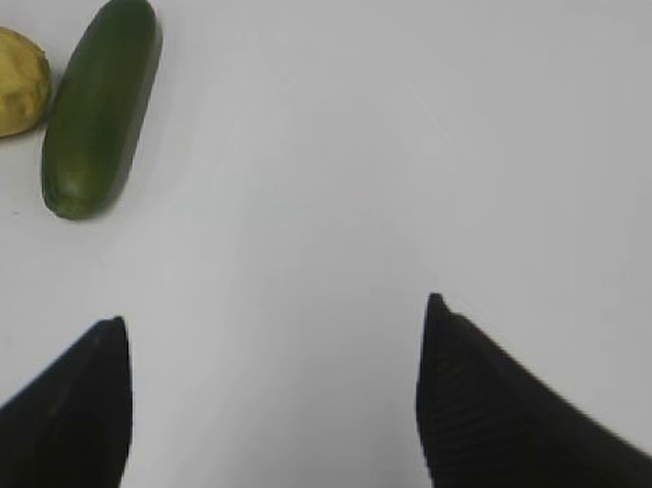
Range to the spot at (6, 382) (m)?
0.332 meters
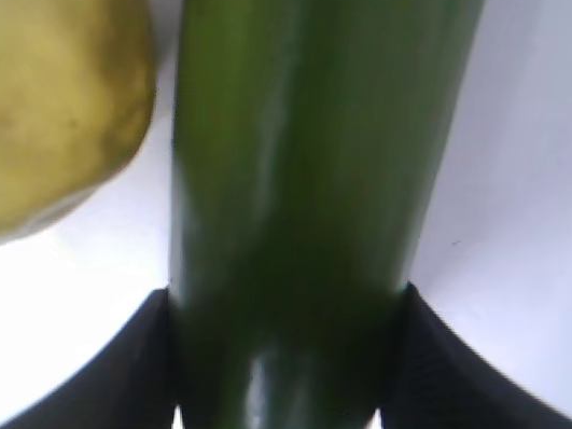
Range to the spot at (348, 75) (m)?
0.072 meters
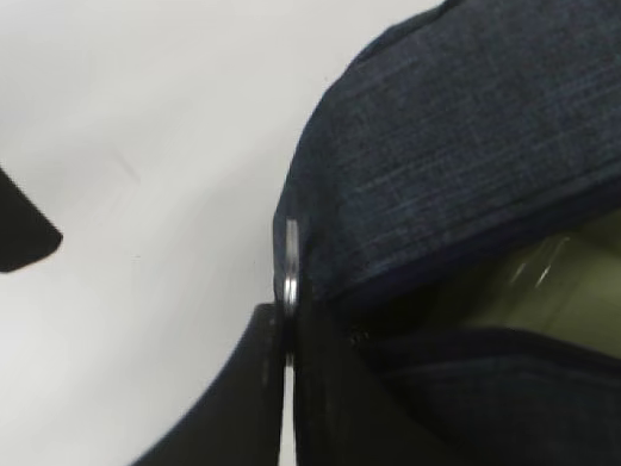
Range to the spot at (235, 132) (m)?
0.369 meters
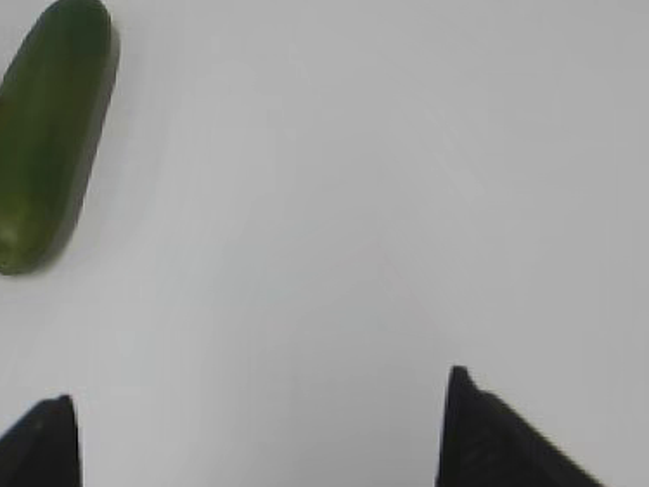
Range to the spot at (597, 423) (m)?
0.363 meters
